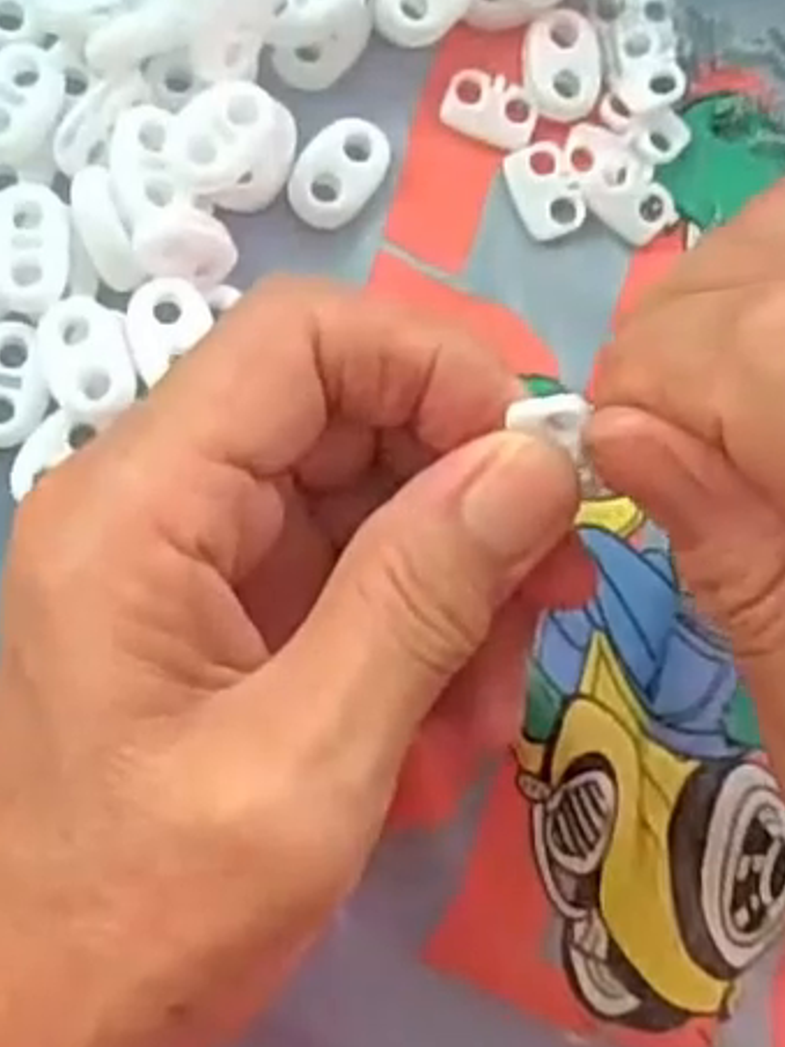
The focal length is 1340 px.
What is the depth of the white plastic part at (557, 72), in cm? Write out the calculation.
Edges: (561, 7), (561, 123)
True span ≈ 2.3 cm
Span in pixels = 123 - 7 = 116 px
Distance from the camera = focal length × true span / span in pixels = 1340 × 2.3 / 116 = 26.6 cm
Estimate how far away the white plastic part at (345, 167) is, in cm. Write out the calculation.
Edges: (371, 123), (304, 223)
True span ≈ 2.3 cm
Span in pixels = √((371 - 304)² + (223 - 123)²) = 120 px
Distance from the camera = focal length × true span / span in pixels = 1340 × 2.3 / 120 = 25.7 cm
